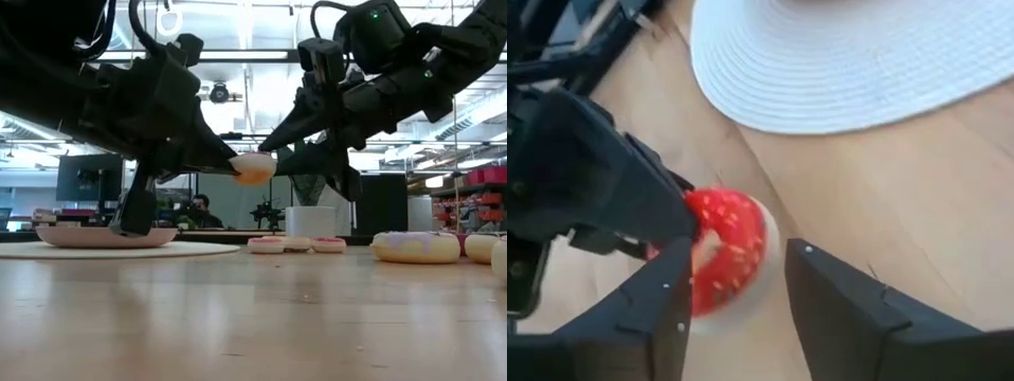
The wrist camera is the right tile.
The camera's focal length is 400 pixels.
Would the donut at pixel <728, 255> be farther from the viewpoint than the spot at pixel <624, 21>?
No

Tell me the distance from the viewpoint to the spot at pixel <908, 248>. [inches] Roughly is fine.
7 in

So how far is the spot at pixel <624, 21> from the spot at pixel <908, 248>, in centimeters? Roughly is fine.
42 cm

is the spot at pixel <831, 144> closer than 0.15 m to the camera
No

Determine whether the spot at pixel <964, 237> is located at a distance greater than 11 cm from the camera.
Yes

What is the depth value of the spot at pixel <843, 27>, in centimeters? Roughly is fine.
25 cm

